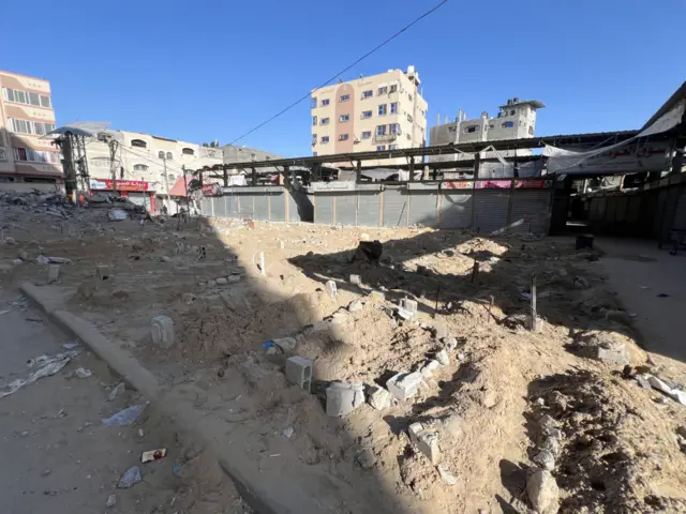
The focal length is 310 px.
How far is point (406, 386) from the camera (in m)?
2.986
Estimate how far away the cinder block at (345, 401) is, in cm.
273.6
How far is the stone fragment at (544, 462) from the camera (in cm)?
229.2
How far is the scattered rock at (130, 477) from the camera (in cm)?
222.3
